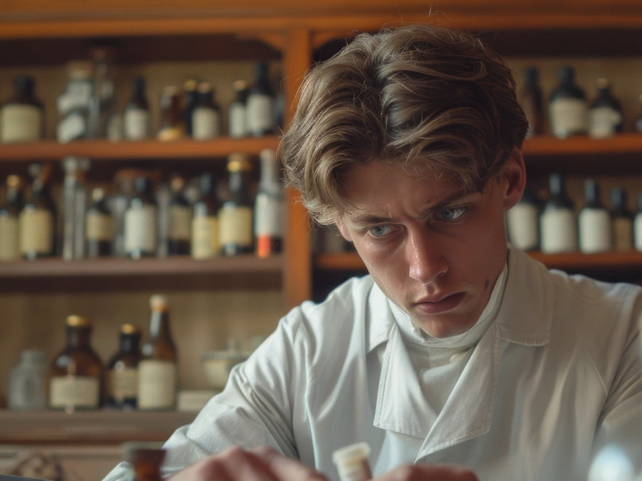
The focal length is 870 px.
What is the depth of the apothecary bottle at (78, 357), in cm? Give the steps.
Edges: (76, 315), (69, 412)
Physical span ≈ 26.2 cm
Span in pixels = √((76 − 69)² + (412 − 315)²) = 97 px
Depth = focal length × physical span ÷ span in pixels = 870 × 26.2 ÷ 97 = 235.0 cm
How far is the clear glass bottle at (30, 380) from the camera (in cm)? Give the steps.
Edges: (29, 349), (26, 410)
Physical span ≈ 16.7 cm
Span in pixels = √((29 − 26)² + (410 − 349)²) = 61 px
Depth = focal length × physical span ÷ span in pixels = 870 × 16.7 ÷ 61 = 238.2 cm
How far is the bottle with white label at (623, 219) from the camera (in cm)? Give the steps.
Edges: (619, 188), (625, 250)
Physical span ≈ 17.0 cm
Span in pixels = √((625 − 619)² + (250 − 188)²) = 62 px
Depth = focal length × physical span ÷ span in pixels = 870 × 17.0 ÷ 62 = 238.5 cm
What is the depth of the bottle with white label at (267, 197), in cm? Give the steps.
Edges: (269, 149), (268, 256)
Physical span ≈ 28.4 cm
Span in pixels = √((269 − 268)² + (256 − 149)²) = 107 px
Depth = focal length × physical span ÷ span in pixels = 870 × 28.4 ÷ 107 = 230.9 cm
